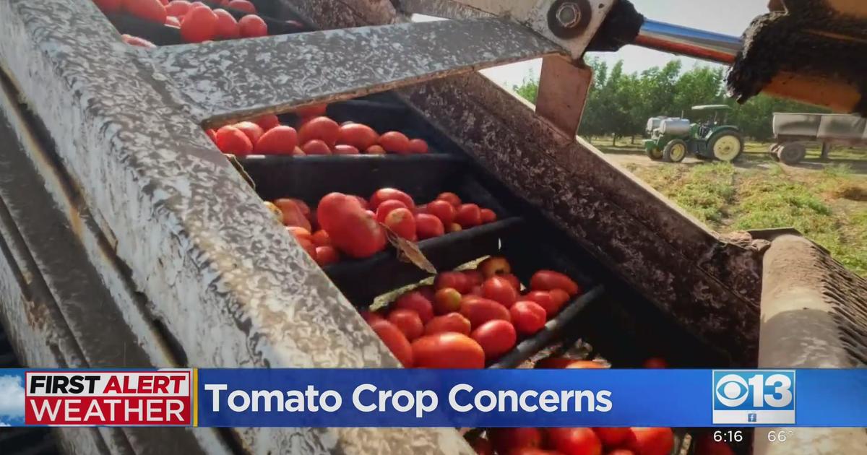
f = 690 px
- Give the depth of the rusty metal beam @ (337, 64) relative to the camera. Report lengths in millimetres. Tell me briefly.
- The range from the camera to the rusty metal beam @ (337, 64) is 1071 mm.
